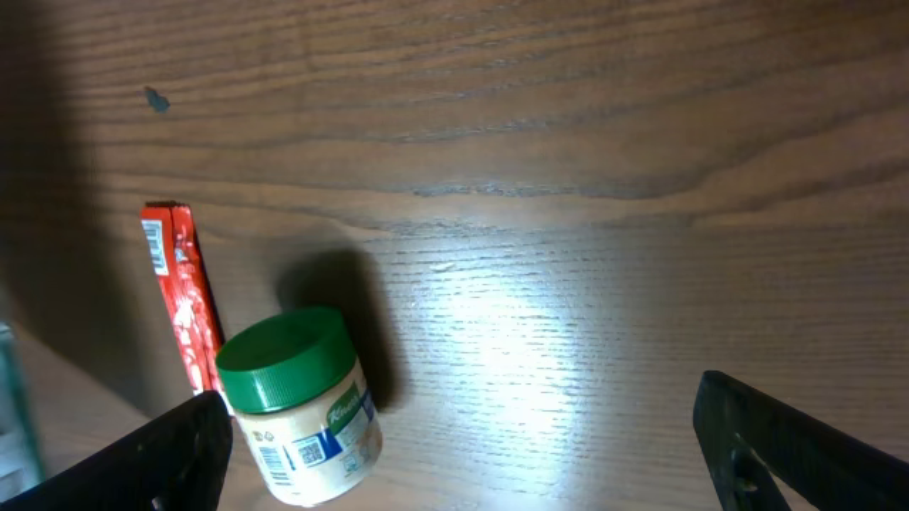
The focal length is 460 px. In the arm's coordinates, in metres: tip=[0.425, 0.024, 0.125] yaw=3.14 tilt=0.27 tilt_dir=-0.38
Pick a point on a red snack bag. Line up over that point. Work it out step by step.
Red snack bag: at (168, 226)
Where the gripper would land: (522, 237)
Gap right in the image ≈ -0.205 m
Gap up in the image ≈ -0.007 m (as if seen from straight overhead; perspective puts the point's pixel above the landing spot)
Image right, in the arm's axes = (cos(yaw), sin(yaw)) = (cos(3.14), sin(3.14)) = (-1.000, 0.002)
Image up, in the arm's axes = (-sin(yaw), cos(yaw)) = (-0.002, -1.000)
Move = gap right · image right + gap up · image up = -0.205 · (-1.000, 0.002) + (-0.007) · (-0.002, -1.000) = (0.205, 0.007) m
New position = tip + move = (0.425, 0.024) + (0.205, 0.007) = (0.630, 0.031) m
Distance to move = √(0.205² + 0.007²) = 0.205 m
Lined up before the move (within 0.02 m)? 0.205 ≥ 0.02, so no
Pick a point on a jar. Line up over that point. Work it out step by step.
Jar: at (289, 364)
Where the gripper would land: (522, 237)
Gap right in the image ≈ -0.099 m
Gap up in the image ≈ -0.053 m
Image right, in the arm's axes = (cos(yaw), sin(yaw)) = (cos(3.14), sin(3.14)) = (-1.000, 0.002)
Image up, in the arm's axes = (-sin(yaw), cos(yaw)) = (-0.002, -1.000)
Move = gap right · image right + gap up · image up = -0.099 · (-1.000, 0.002) + (-0.053) · (-0.002, -1.000) = (0.099, 0.053) m
New position = tip + move = (0.425, 0.024) + (0.099, 0.053) = (0.524, 0.077) m
Distance to move = √(0.099² + 0.053²) = 0.112 m
Lined up before the move (within 0.02 m)? 0.112 ≥ 0.02, so no
